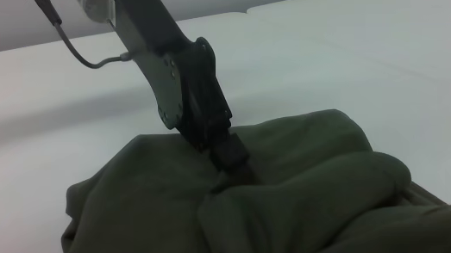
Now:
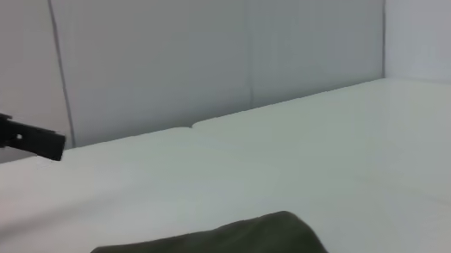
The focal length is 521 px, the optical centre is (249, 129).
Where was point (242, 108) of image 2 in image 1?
out of view
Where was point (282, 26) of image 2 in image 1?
out of view
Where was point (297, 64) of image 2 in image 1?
out of view
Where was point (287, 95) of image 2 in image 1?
out of view
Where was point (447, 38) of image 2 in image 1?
out of view
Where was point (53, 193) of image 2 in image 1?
[105, 74]
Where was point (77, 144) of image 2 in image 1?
hidden
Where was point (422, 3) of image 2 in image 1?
out of view
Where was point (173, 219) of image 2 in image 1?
hidden
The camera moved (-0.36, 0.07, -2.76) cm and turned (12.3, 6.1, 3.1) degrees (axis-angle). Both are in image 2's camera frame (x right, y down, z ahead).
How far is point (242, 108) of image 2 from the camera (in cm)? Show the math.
Match in image 1: out of view, so can't triangulate
Depth by eye ≈ 110.5 cm
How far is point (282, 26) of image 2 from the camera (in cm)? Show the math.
Match in image 1: out of view, so can't triangulate
Depth by eye ≈ 112.2 cm
